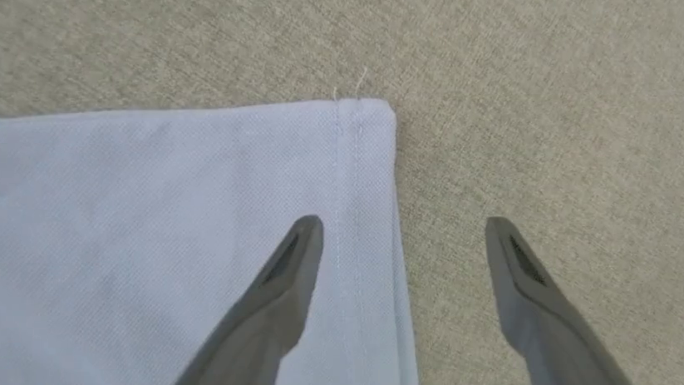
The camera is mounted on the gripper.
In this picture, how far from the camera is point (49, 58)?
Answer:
About 12.8 centimetres.
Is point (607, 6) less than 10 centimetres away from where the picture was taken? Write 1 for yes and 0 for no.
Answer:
0
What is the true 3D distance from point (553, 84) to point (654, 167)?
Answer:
Close to 5.4 centimetres.
